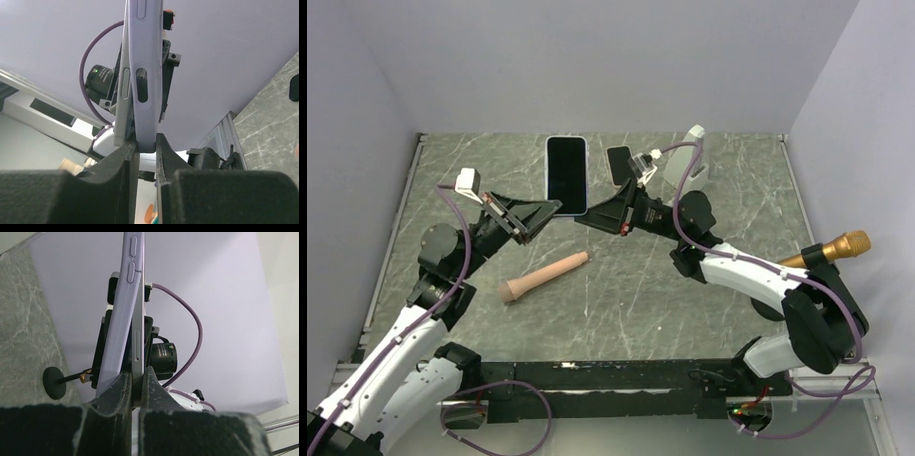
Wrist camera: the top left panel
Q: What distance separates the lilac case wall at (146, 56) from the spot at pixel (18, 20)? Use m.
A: Around 0.773 m.
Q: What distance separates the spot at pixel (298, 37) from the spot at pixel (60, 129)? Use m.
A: Around 3.352 m.
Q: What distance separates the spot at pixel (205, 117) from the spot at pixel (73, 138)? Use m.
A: Around 3.016 m.
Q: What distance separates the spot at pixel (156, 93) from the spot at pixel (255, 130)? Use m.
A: Around 0.540 m.
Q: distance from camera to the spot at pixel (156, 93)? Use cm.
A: Around 10.8 cm.
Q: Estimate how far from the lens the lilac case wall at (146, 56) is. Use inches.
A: Around 3.8 in.
